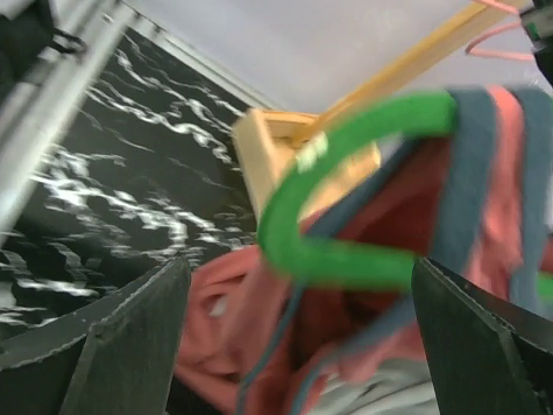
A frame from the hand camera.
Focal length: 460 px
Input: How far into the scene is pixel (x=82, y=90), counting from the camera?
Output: Around 0.521 metres
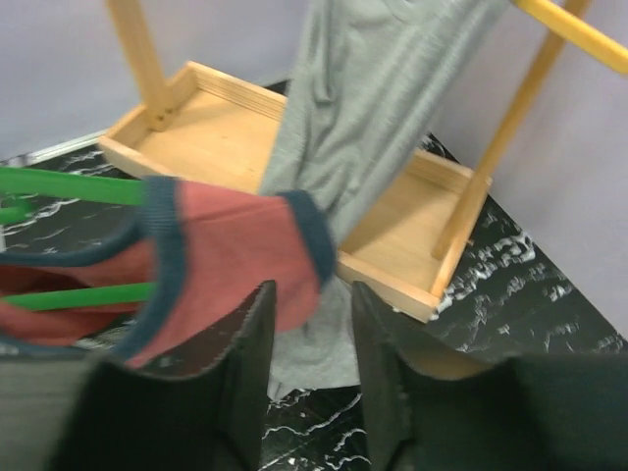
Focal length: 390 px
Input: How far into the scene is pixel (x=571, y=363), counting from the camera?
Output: Around 0.033 metres
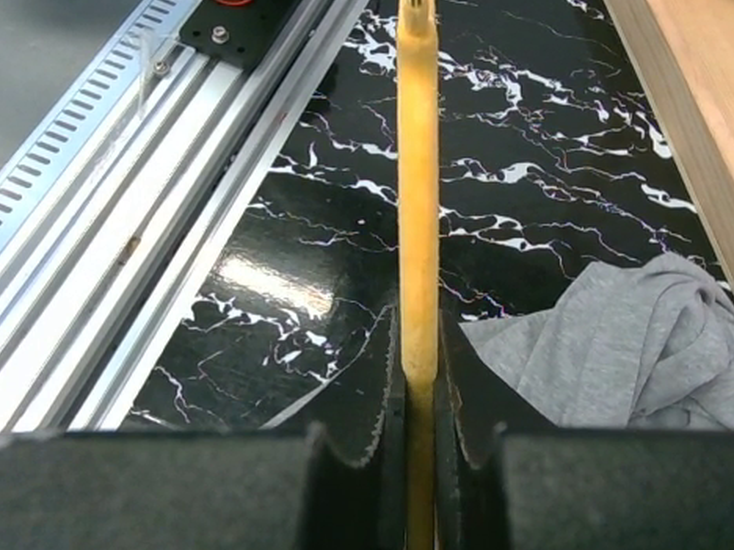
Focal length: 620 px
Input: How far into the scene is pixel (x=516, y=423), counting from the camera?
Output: Around 0.080 metres
